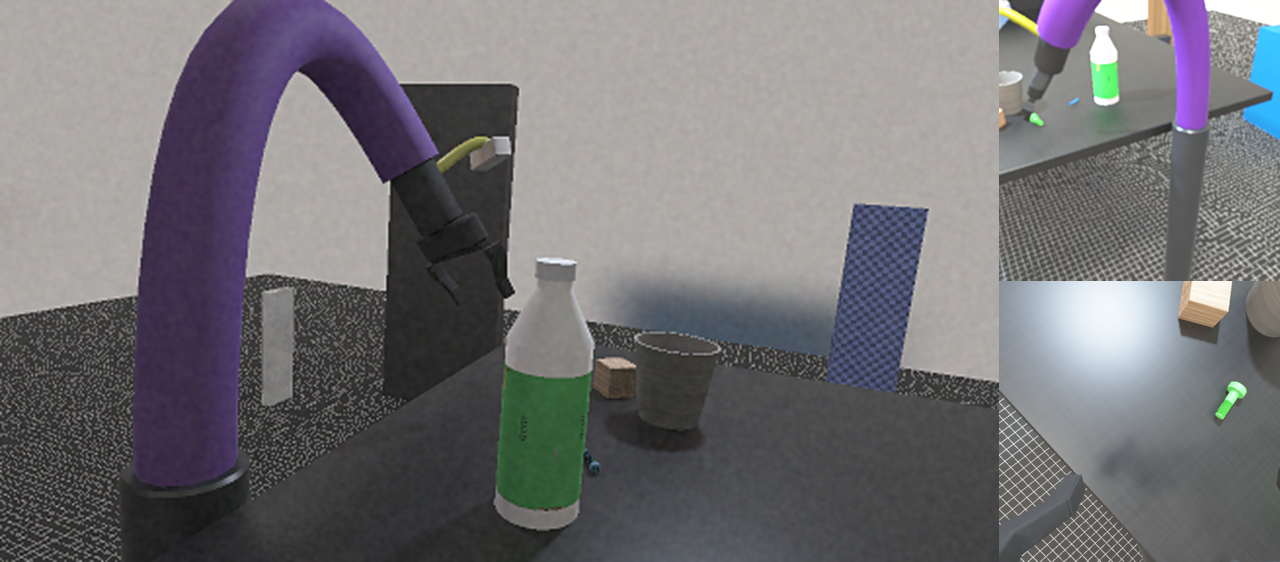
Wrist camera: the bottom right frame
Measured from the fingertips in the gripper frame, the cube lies 0.025 metres right, 0.088 metres up and 0.143 metres forward.
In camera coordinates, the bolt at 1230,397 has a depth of 0.279 metres.
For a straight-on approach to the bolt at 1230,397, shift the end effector 0.053 metres right and 0.001 metres up.
